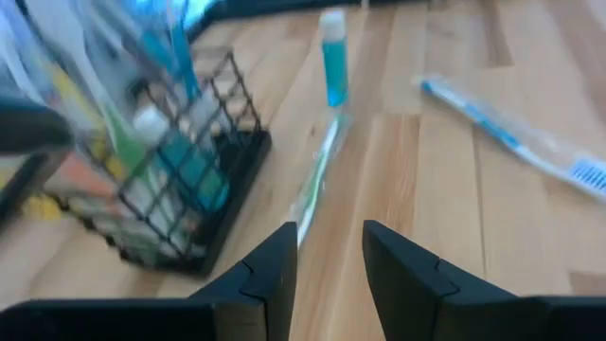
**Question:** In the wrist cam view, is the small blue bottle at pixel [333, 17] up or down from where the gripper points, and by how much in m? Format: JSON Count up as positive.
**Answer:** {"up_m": 0.093}

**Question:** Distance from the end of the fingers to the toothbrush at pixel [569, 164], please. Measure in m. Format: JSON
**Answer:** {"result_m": 0.216}

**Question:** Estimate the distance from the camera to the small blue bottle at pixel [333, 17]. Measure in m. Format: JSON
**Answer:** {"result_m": 0.273}

